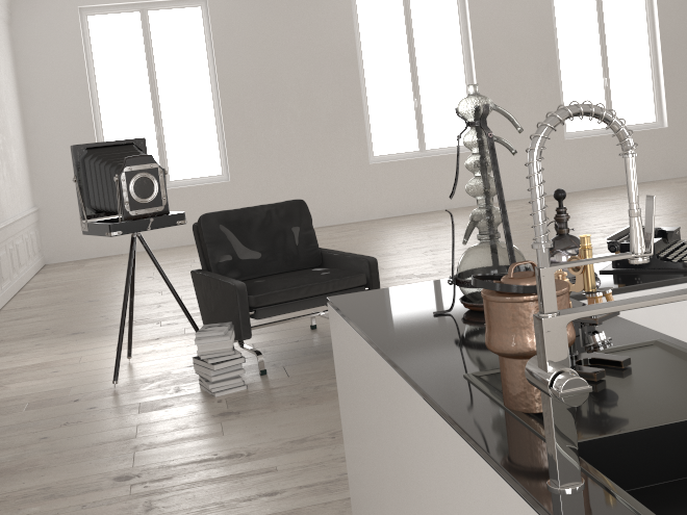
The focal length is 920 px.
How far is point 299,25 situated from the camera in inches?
515

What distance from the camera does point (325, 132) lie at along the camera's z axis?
13351mm

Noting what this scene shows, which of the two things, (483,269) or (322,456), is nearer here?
(483,269)

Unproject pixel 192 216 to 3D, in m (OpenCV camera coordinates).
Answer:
(-2.14, -0.58, 13.15)

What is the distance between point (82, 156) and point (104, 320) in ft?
8.01

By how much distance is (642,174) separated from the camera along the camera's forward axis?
14.4 metres

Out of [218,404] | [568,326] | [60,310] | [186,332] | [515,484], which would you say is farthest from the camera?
[60,310]

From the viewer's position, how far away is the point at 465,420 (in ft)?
5.77

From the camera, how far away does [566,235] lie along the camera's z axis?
2.78 m

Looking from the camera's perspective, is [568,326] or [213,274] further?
[213,274]

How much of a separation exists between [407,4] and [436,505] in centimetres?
1227

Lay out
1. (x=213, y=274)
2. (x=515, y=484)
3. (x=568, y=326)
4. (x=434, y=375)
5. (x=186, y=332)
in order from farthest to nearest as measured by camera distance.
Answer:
(x=186, y=332), (x=213, y=274), (x=434, y=375), (x=568, y=326), (x=515, y=484)

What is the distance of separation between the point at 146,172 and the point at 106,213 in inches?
20.8

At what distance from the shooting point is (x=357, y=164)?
13.5 m

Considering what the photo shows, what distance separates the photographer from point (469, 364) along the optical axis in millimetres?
2132

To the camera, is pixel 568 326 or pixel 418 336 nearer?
pixel 568 326

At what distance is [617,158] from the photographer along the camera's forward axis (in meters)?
14.3

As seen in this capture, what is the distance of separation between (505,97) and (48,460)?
10.5 m

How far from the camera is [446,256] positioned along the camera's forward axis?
9.38 meters

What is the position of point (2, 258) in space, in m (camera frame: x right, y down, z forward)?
(-3.56, 0.00, 9.84)

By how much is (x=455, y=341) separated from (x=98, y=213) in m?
4.25

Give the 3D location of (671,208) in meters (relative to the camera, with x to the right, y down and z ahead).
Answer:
(3.96, -0.59, 10.91)

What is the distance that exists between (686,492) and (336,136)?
12009 mm
